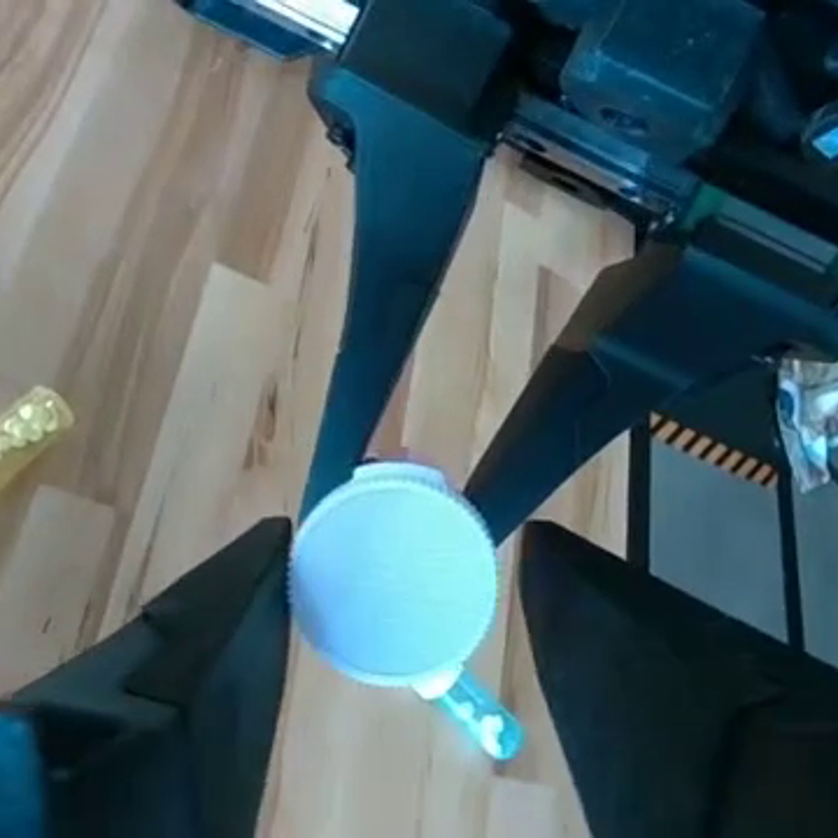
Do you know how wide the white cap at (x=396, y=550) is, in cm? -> The white cap at (x=396, y=550): about 2.8 cm.
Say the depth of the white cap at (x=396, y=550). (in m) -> Depth: 0.097 m.
